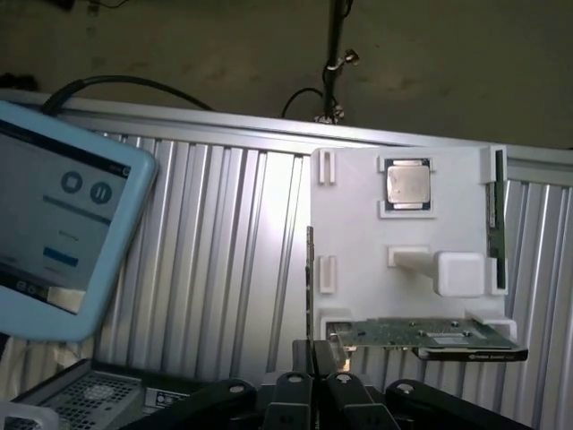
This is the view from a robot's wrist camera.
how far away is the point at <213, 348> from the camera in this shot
about 15.1in

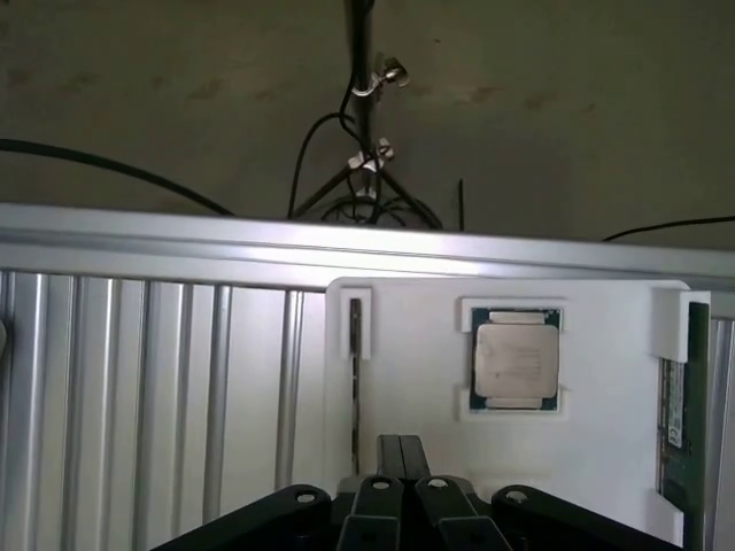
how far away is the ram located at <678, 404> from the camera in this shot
about 9.0in

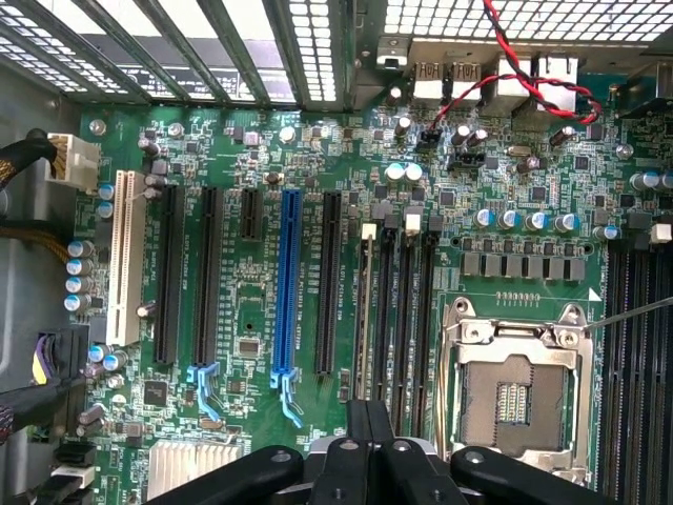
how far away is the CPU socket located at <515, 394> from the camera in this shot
about 8.1in

